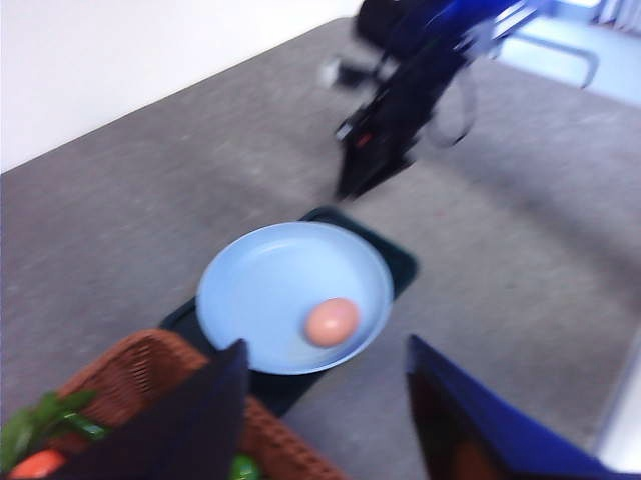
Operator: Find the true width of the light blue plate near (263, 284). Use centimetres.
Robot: Best guess: 20.7 centimetres.
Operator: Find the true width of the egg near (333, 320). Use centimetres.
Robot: Best guess: 5.9 centimetres.
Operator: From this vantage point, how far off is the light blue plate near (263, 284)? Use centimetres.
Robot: Its depth is about 52.5 centimetres.
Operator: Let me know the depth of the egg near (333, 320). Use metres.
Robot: Depth: 0.456 metres.
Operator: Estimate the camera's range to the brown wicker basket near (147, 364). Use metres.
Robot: That's 0.412 metres.
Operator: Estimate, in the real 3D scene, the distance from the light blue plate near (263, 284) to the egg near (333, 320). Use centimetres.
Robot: ~11.0 centimetres
